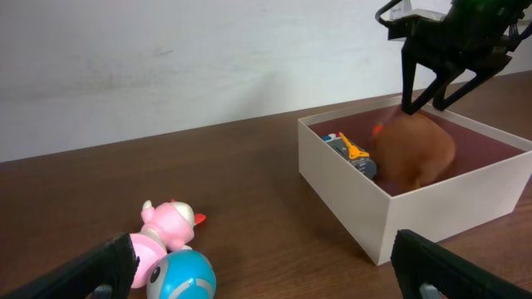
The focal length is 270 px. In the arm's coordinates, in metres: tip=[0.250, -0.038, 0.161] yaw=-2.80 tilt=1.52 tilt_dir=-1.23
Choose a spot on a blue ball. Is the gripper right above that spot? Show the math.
Blue ball: pixel (181, 277)
Going straight down, the gripper lands: below the picture
Gap right in the picture ≈ -0.079 m
Gap up in the picture ≈ 0.074 m
Picture right, in the arm's axes = (cos(yaw), sin(yaw)) = (cos(-2.80), sin(-2.80)) = (-0.942, -0.335)
Picture up, in the arm's axes = (-sin(yaw), cos(yaw)) = (0.335, -0.942)
Move = gap right × picture right + gap up × picture up = -0.079 × (-0.942, -0.335) + 0.074 × (0.335, -0.942) = (0.099, -0.043) m
New position = tip + move = (0.250, -0.038) + (0.099, -0.043) = (0.349, -0.081) m
Distance to move = √(0.099² + (-0.043)²) = 0.108 m
Lined up (within 0.02 m)? 0.108 ≥ 0.02, so no
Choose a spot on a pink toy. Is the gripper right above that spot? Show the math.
Pink toy: pixel (170, 220)
Going straight down, the gripper lands: below the picture
Gap right in the picture ≈ -0.119 m
Gap up in the picture ≈ 0.159 m
Picture right, in the arm's axes = (cos(yaw), sin(yaw)) = (cos(-2.80), sin(-2.80)) = (-0.942, -0.335)
Picture up, in the arm's axes = (-sin(yaw), cos(yaw)) = (0.335, -0.942)
Move = gap right × picture right + gap up × picture up = -0.119 × (-0.942, -0.335) + 0.159 × (0.335, -0.942) = (0.165, -0.110) m
New position = tip + move = (0.250, -0.038) + (0.165, -0.110) = (0.415, -0.148) m
Distance to move = √(0.165² + (-0.110)²) = 0.198 m
Lined up (within 0.02 m)? 0.198 ≥ 0.02, so no
